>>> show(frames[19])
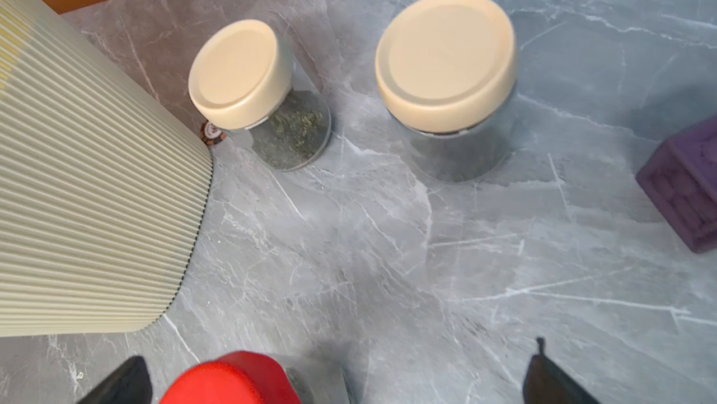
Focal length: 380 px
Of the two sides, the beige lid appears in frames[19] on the left.
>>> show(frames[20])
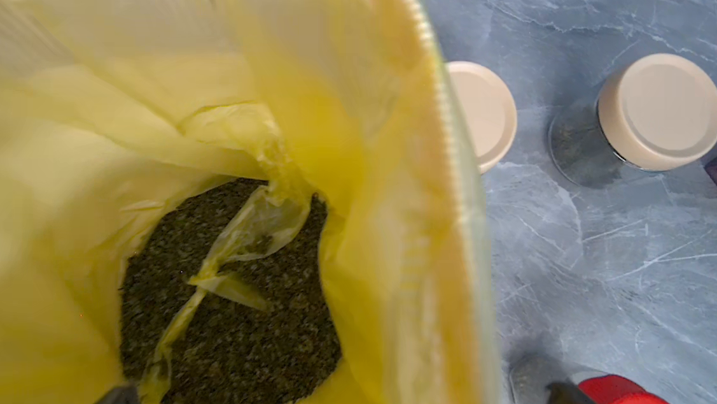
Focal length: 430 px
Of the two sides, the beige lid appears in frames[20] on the right.
